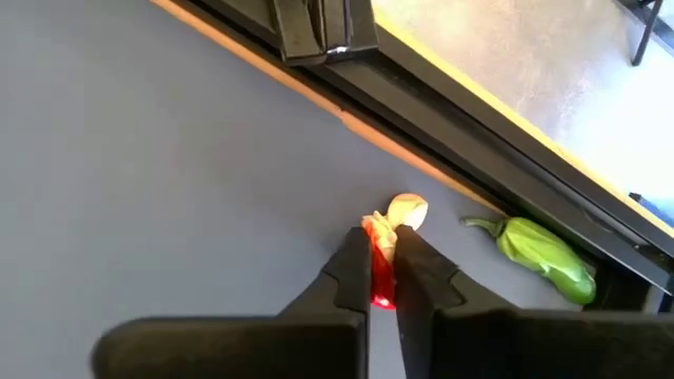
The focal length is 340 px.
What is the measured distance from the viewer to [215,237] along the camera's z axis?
10.7 cm

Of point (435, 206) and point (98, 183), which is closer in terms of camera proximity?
point (98, 183)

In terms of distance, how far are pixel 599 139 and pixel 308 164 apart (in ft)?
3.144

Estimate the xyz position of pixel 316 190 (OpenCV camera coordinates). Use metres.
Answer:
(-0.006, 0.000, 0.115)

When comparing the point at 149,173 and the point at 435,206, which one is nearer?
the point at 149,173

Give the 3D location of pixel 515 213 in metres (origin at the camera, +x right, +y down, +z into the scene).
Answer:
(0.066, 0.008, 0.125)

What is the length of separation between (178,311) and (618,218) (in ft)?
0.499

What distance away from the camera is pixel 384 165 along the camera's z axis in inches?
4.77

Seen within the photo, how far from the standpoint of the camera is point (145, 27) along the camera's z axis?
4.01 inches

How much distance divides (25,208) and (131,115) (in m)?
0.038

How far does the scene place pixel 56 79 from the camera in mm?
96

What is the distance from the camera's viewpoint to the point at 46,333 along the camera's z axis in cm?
9.5

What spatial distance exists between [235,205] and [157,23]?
0.060m

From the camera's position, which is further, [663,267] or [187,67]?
[663,267]

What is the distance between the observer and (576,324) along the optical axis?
0.034 m

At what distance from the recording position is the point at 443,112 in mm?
105

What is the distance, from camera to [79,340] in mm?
97

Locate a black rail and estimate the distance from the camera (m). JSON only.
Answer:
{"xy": [495, 137], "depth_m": 0.109}
